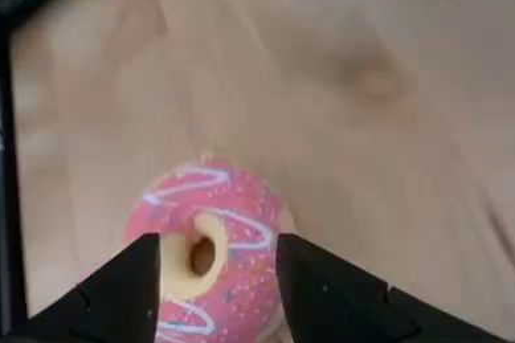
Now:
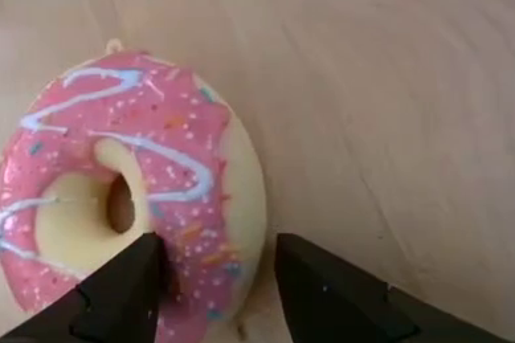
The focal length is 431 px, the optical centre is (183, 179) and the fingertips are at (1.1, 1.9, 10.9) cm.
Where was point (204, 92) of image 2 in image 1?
[268, 188]
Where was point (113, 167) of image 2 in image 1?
[203, 230]
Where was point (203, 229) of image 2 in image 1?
[266, 267]
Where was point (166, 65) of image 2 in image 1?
[243, 169]
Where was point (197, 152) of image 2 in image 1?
[265, 221]
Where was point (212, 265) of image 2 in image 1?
[269, 291]
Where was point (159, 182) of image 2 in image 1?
[238, 237]
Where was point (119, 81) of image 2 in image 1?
[215, 177]
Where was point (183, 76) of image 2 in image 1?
[255, 176]
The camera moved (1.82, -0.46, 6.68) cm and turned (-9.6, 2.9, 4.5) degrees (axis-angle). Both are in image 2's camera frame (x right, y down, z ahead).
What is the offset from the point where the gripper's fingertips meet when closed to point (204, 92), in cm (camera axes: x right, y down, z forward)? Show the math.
In image 1: (268, 188)
Lens distortion: small
Without the rotation = (268, 188) rotated by (9.6, -2.9, -4.5) degrees = (244, 110)
Shift in x = 244 - 204 = 40 px
Pixels from centre = 244 - 183 = 61 px
Depth = (focal length * move right - pixels from centre * move ahead) / shift = (431 * 1.82 - 61 * 6.68) / 40 = (784.42 - 407.48) / 40 = 376.94 / 40 = 9.4 cm
Right of the camera = (x - centre x) * depth / focal length = (204 - 183) * 9.4 / 431 = 0.5 cm
Down from the camera = (y - centre y) * depth / focal length = (92 - 179) * 9.4 / 431 = -1.9 cm
From the fingertips = (right, down, depth) - fingertips = (0.5, -1.9, 9.4) - (1.1, 1.9, 10.9) = (-0.6, -3.8, -1.5) cm
Between the fingers? no
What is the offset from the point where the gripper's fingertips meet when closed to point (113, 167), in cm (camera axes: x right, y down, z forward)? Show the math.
In image 1: (203, 230)
Lens distortion: small
Without the rotation = (203, 230) rotated by (9.6, -2.9, -4.5) degrees = (182, 157)
Shift in x = 182 - 113 = 69 px
Pixels from centre = 182 - 183 = -1 px
Depth = (focal length * move right - pixels from centre * move ahead) / shift = (431 * 1.82 - (-1) * 6.68) / 69 = (784.42 - (-6.68)) / 69 = 791.1 / 69 = 11.5 cm
Right of the camera = (x - centre x) * depth / focal length = (113 - 183) * 11.5 / 431 = -1.9 cm
Down from the camera = (y - centre y) * depth / focal length = (167 - 179) * 11.5 / 431 = -0.3 cm
From the fingertips = (right, down, depth) - fingertips = (-1.9, -0.3, 11.5) - (1.1, 1.9, 10.9) = (-3.0, -2.2, 0.6) cm
Between the fingers? no
